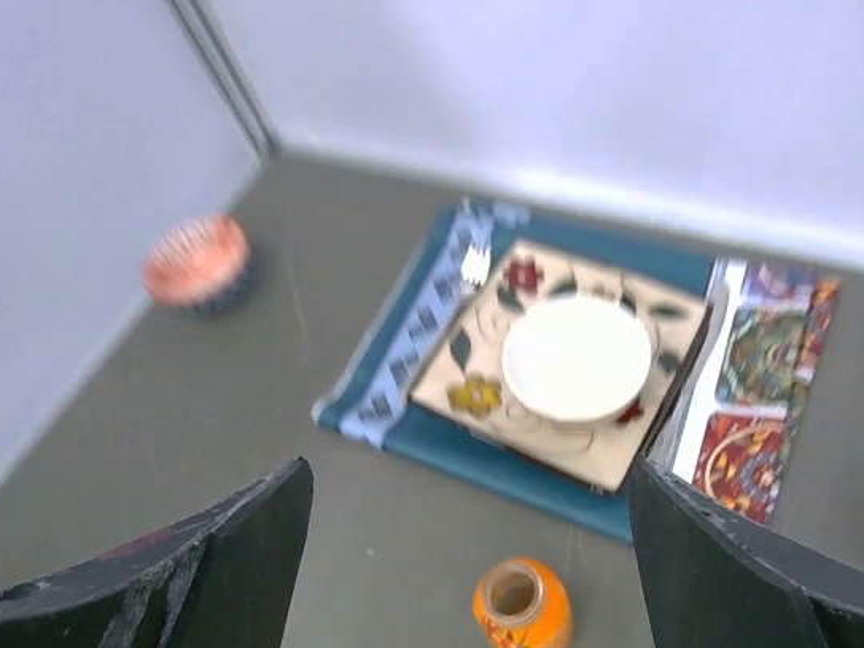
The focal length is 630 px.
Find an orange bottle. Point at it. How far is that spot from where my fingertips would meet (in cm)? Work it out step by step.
Where the fingertips would meet: pixel (469, 472), depth ≈ 14.9 cm
Orange bottle: pixel (522, 604), depth ≈ 39.7 cm
Ahead = object depth - fingertip depth = 39.7 - 14.9 = 24.8 cm
Right of the fingertips ≈ 2.8 cm
Down from the fingertips ≈ 11.8 cm
Total distance = √(ahead² + right² + down²) = √(24.8² + 2.8² + 11.8²) = 27.6 cm
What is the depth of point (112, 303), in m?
0.744
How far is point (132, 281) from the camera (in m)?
0.759
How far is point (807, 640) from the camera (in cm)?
6.9
